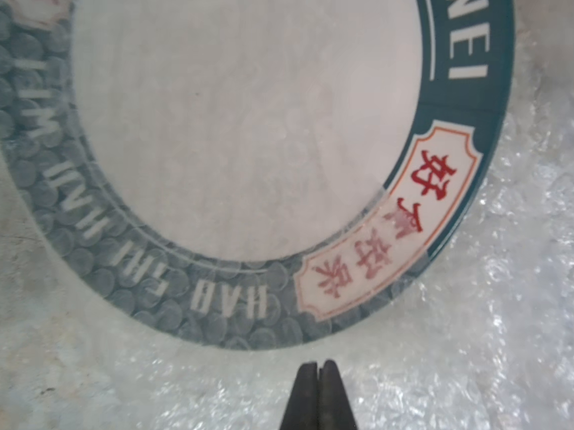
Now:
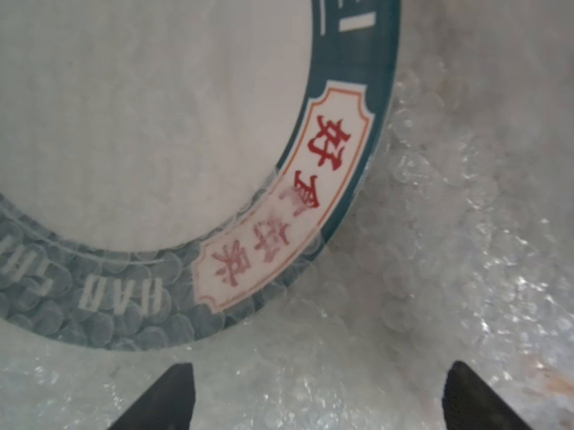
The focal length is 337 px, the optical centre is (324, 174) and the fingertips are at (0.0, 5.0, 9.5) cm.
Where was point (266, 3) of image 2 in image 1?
[381, 51]
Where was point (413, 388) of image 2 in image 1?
[496, 406]
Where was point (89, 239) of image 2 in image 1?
[203, 248]
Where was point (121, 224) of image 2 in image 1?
[232, 235]
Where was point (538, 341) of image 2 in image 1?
out of view
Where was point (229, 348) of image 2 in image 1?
[330, 352]
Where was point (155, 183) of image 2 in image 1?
[266, 201]
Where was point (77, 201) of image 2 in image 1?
[195, 213]
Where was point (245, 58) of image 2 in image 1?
[358, 96]
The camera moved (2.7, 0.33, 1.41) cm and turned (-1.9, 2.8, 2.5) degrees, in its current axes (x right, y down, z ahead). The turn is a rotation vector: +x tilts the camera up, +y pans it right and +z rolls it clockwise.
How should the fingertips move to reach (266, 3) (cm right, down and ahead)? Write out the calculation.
Same point in image 1: (381, 51)
Lens distortion: small
With the camera's turn undone = (381, 51) rotated by (1.9, -2.8, -2.5) degrees = (359, 37)
Shift in x = 359 - 266 = 93 px
Pixels from centre = 359 - 324 = 35 px
Depth = (focal length * move right - pixels from centre * move ahead) / shift = (337 * 2.7 - 35 * 1.41) / 93 = (909.9 - 49.35) / 93 = 860.55 / 93 = 9.3 cm
Right of the camera ~ -1.6 cm
Down from the camera ~ -4.4 cm
Offset = (right, down, depth) - fingertips = (-1.6, -4.4, 9.3) - (0.0, 5.0, 9.5) = (-1.6, -9.4, -0.2) cm
Between the fingers? no
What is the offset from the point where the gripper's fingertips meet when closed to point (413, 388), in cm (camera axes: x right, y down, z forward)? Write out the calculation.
Same point in image 1: (496, 406)
Lens distortion: small
With the camera's turn undone = (496, 406) rotated by (1.9, -2.8, -2.5) degrees = (482, 378)
Shift in x = 482 - 413 = 69 px
Pixels from centre = 482 - 324 = 158 px
Depth = (focal length * move right - pixels from centre * move ahead) / shift = (337 * 2.7 - 158 * 1.41) / 69 = (909.9 - 222.78) / 69 = 687.12 / 69 = 10.0 cm
Right of the camera ~ 2.6 cm
Down from the camera ~ 5.9 cm
Offset = (right, down, depth) - fingertips = (2.6, 5.9, 10.0) - (0.0, 5.0, 9.5) = (2.6, 0.9, 0.5) cm
Between the fingers? maybe
